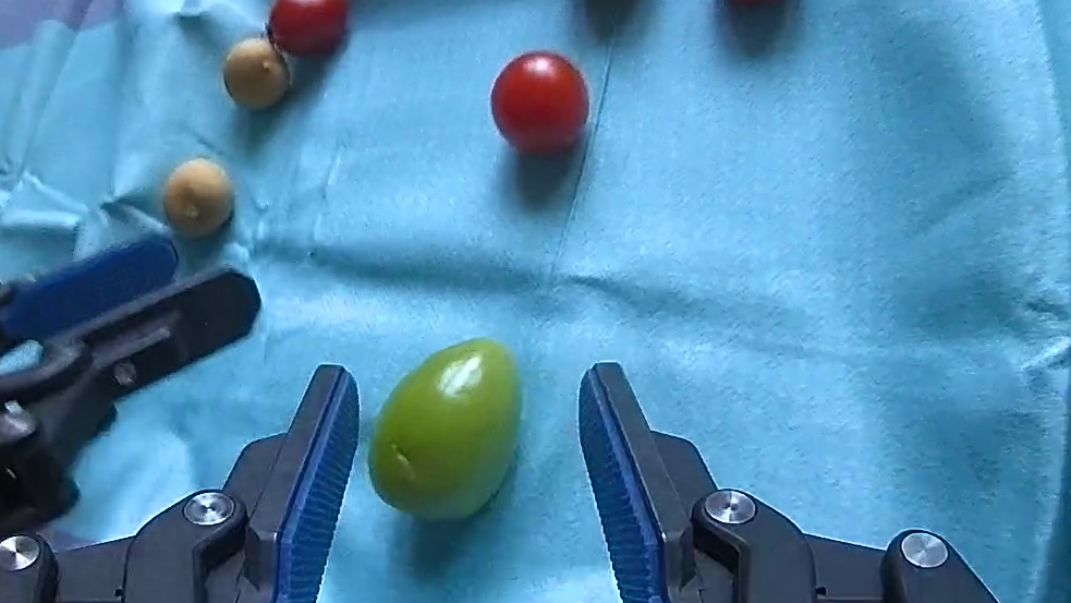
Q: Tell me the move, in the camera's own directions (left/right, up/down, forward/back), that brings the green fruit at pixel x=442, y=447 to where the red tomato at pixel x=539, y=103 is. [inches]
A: 0.9 inches right, 3.0 inches up and 1.7 inches forward
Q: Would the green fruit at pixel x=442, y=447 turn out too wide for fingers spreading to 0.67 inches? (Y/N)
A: Y
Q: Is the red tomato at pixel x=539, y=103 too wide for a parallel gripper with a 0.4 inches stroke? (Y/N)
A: Y
